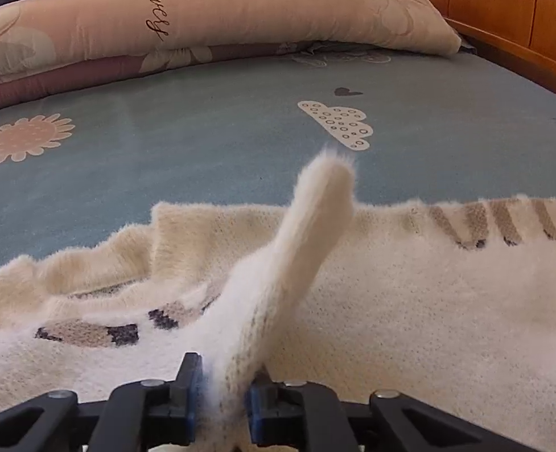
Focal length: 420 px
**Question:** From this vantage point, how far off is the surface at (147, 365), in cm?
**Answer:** Approximately 19.9 centimetres

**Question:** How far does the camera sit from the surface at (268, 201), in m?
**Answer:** Approximately 0.334 metres

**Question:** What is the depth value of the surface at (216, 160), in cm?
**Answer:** Approximately 38.9 centimetres

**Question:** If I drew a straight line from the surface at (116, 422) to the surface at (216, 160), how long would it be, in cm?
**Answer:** Approximately 33.0 centimetres

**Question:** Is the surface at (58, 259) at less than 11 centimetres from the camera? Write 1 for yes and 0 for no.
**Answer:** 0

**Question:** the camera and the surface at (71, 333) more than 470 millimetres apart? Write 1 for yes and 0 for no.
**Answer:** 0

